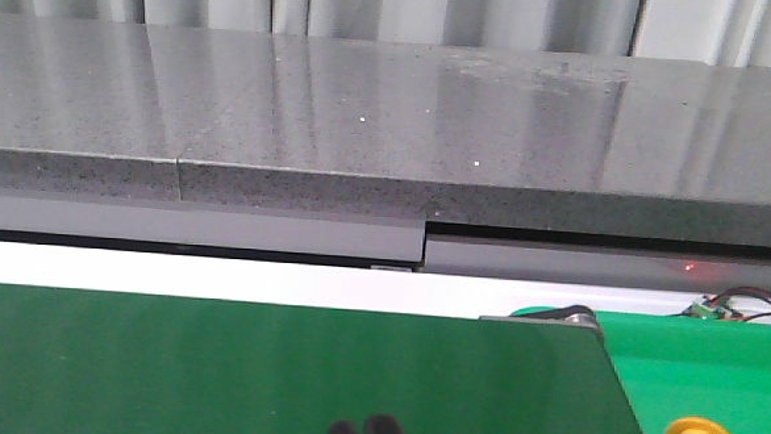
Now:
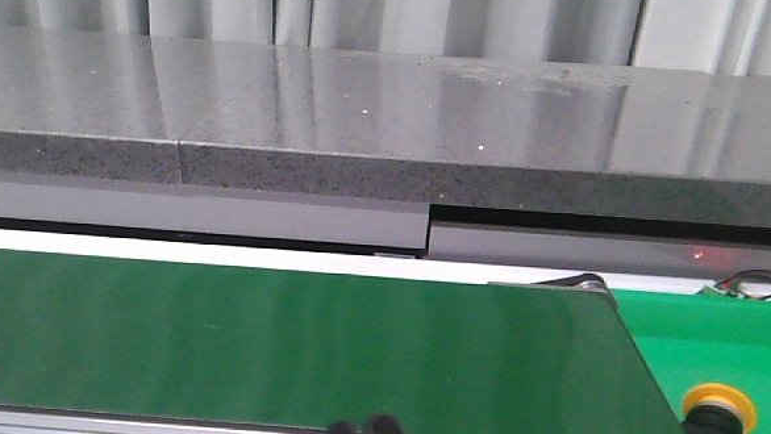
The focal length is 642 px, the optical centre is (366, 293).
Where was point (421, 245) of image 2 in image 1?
[417, 258]
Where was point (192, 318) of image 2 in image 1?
[194, 359]
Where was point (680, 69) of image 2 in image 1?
[680, 61]
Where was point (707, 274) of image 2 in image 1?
[698, 288]
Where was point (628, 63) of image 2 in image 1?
[628, 53]
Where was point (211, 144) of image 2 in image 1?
[209, 162]
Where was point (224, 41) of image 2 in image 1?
[221, 29]
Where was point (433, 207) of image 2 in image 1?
[429, 223]
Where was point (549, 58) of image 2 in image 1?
[548, 47]
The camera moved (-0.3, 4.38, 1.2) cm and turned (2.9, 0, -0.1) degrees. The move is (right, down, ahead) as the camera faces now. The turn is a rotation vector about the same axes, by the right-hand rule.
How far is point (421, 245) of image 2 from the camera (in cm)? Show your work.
In image 1: (417, 258)
Lens distortion: small
Corrected for the turn = (417, 258) rotated by (-2.9, 0, 0.1) degrees = (417, 291)
Parallax in y = 291 - 245 = 46 px
Pixels from centre = 291 - 293 = -2 px
Depth = (focal length * move down - pixels from centre * move ahead) / parallax = (642 * 4.38 - (-2) * 1.2) / 46 = (2811.96 - (-2.4)) / 46 = 2814.36 / 46 = 61.2 cm
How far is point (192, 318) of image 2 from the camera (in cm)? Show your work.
In image 1: (194, 359)
Lens distortion: small
Corrected for the turn = (194, 359) rotated by (-2.9, 0, 0.1) degrees = (193, 392)
Parallax in y = 392 - 318 = 74 px
Pixels from centre = 392 - 293 = 99 px
Depth = (focal length * move down - pixels from centre * move ahead) / parallax = (642 * 4.38 - 99 * 1.2) / 74 = (2811.96 - 118.8) / 74 = 2693.16 / 74 = 36.4 cm
